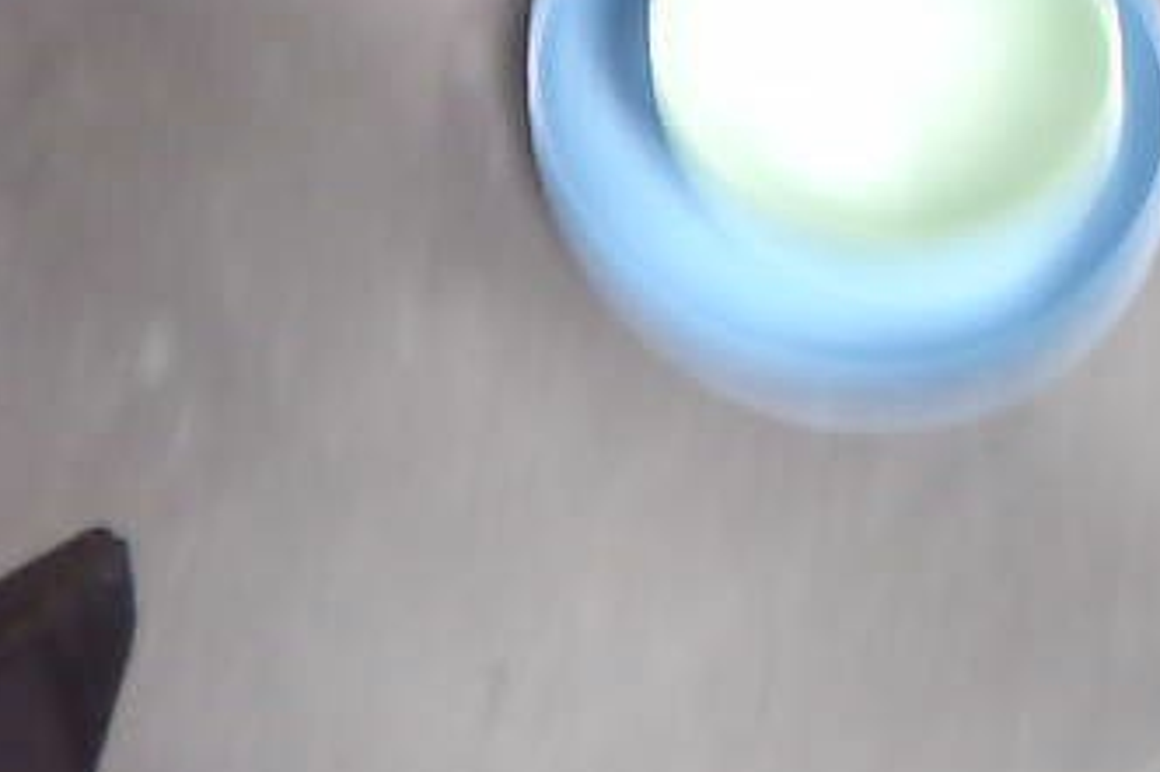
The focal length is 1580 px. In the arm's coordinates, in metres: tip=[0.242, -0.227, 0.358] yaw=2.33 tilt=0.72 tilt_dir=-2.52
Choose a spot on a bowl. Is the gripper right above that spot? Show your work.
Bowl: pixel (882, 36)
Going straight down, the gripper lands at: (592, 716)
Offset right in the picture ≈ 0.089 m
Offset up in the picture ≈ 0.205 m
Picture right, in the arm's axes = (cos(yaw), sin(yaw)) = (cos(2.33), sin(2.33)) = (-0.688, 0.725)
Picture up, in the arm's axes = (-sin(yaw), cos(yaw)) = (-0.725, -0.688)
Move = offset right · picture right + offset up · picture up = 0.089 · (-0.688, 0.725) + 0.205 · (-0.725, -0.688) = (-0.210, -0.077) m
Goal = tip + move = (0.242, -0.227) + (-0.210, -0.077) = (0.032, -0.304) m
Distance to move = √((-0.210)² + (-0.077)²) = 0.224 m
Lined up (within 0.02 m)? 0.224 ≥ 0.02, so no
